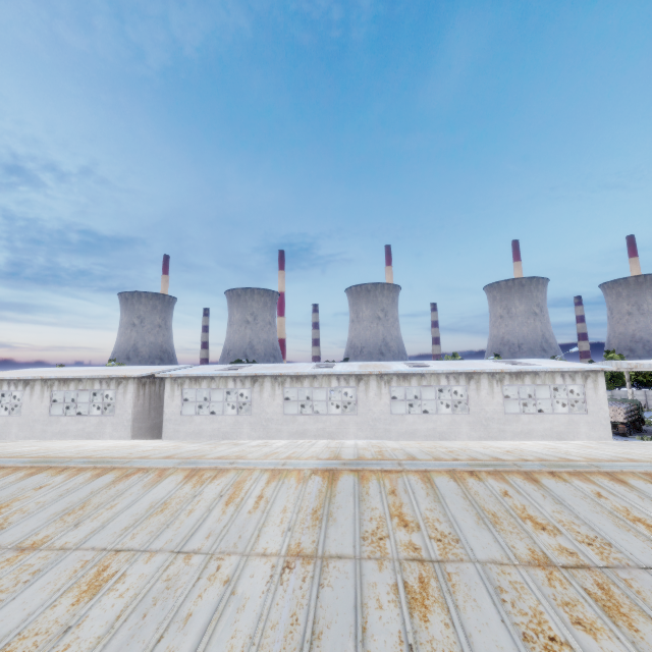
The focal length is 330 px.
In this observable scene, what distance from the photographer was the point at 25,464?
8898mm

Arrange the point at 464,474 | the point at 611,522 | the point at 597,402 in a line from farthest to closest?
the point at 597,402 > the point at 464,474 > the point at 611,522

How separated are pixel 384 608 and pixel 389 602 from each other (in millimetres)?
115

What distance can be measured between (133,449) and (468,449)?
460 inches

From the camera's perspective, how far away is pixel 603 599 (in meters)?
4.02

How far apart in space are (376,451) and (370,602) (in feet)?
22.0

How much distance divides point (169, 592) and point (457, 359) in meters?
69.6

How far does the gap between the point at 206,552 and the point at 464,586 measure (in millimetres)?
3768

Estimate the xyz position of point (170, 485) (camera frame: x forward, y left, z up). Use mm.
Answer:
(7398, 3526, -3618)

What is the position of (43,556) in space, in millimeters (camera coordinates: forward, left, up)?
(5082, 4407, -3597)

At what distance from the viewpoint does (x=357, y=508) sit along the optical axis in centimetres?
623

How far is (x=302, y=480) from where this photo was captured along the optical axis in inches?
295

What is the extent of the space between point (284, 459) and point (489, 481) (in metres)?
5.06

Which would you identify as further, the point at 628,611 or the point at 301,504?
the point at 301,504

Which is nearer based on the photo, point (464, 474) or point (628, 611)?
point (628, 611)

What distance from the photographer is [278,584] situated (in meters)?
4.40

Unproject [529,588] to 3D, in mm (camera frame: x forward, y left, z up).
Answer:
(4227, -2635, -3401)

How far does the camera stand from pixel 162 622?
12.6ft

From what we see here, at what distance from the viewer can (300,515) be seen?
603 cm

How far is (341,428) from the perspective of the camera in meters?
24.0

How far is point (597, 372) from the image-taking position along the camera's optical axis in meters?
23.1

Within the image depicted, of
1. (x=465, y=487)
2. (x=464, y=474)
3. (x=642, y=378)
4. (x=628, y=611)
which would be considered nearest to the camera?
(x=628, y=611)

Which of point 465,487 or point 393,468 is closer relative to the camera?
point 465,487
